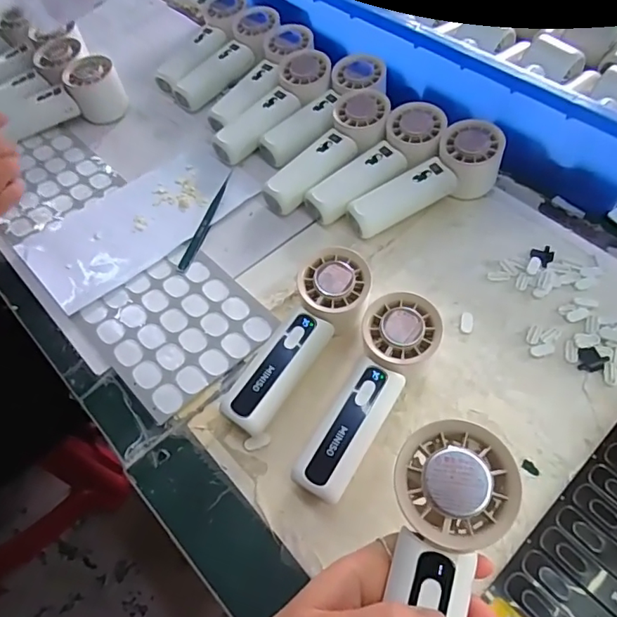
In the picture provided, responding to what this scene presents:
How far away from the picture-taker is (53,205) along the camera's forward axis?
0.544 m

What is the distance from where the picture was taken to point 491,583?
0.321 meters

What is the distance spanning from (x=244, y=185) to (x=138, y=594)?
85.1 centimetres

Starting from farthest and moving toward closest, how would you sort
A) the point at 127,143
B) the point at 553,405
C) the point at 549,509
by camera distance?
the point at 127,143 > the point at 553,405 > the point at 549,509

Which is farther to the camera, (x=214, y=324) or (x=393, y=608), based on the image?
(x=214, y=324)

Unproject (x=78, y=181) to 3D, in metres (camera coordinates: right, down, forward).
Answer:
(-0.258, -0.142, 0.570)

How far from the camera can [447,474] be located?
0.238 m

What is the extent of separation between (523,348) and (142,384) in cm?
31.3

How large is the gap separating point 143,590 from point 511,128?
1.010 meters

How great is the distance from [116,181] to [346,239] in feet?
0.872

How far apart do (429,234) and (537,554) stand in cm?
28.2

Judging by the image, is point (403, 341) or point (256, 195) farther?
point (256, 195)

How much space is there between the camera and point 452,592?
229mm

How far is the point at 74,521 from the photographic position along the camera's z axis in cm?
101.2

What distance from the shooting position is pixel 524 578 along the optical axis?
0.323 m

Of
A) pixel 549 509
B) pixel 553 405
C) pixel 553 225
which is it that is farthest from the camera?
pixel 553 225

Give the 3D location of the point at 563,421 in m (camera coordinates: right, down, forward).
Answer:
(0.191, 0.085, 0.381)

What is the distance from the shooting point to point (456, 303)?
444 millimetres

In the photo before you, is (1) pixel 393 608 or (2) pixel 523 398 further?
(2) pixel 523 398

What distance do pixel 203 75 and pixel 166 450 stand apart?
0.471 metres

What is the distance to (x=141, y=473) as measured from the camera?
37.3cm

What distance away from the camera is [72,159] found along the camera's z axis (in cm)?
59.9

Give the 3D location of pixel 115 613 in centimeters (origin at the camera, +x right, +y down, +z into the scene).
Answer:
(-36.8, 58.1, 97.0)
